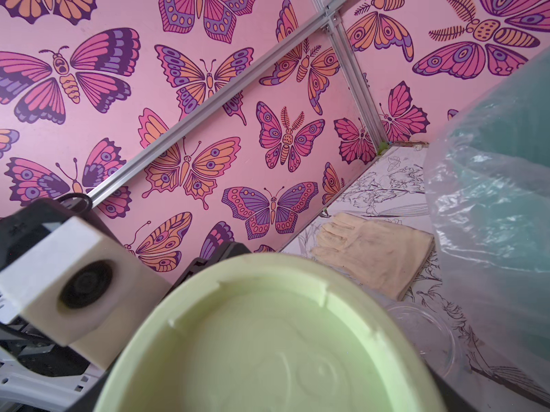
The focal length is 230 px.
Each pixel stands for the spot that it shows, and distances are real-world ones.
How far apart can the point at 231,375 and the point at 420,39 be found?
65.3 centimetres

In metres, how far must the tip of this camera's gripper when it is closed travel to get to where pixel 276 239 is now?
0.63

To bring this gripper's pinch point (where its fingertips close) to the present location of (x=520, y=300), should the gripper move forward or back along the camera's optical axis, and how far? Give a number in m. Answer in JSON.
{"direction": "forward", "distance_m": 0.024}

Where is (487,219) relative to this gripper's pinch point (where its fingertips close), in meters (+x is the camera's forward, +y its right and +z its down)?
(0.024, 0.109, -0.043)

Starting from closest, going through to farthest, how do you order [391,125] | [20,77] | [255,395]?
[255,395]
[20,77]
[391,125]

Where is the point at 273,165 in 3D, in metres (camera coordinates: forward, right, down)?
(0.664, -0.005, -0.110)

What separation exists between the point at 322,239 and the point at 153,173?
0.44 meters

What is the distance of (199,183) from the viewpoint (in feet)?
1.98

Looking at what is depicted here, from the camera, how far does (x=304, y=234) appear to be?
634 mm

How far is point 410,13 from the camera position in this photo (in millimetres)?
478

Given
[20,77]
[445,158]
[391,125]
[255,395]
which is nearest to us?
[255,395]

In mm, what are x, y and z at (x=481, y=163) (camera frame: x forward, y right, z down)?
(132, 115, -22)

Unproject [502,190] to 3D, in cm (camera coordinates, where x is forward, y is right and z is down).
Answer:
(11.6, 11.1, -0.7)

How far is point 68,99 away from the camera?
0.47 meters

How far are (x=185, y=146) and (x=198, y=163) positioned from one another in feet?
0.16

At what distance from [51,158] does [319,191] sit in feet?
2.22

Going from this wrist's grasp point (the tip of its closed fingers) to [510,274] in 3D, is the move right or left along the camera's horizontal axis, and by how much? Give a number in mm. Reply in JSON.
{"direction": "right", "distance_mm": 116}

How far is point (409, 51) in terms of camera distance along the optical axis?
527 millimetres

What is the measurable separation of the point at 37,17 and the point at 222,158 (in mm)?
428

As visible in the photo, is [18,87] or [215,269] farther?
[18,87]

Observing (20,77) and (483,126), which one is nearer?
(483,126)

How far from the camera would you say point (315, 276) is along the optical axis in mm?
68

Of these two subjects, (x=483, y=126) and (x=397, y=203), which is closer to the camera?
(x=483, y=126)

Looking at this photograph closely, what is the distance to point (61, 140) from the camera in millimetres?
482

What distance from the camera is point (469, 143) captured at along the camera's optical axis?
5.83 inches

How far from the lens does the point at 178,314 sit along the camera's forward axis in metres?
0.07

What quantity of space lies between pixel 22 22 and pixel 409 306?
77.7 cm
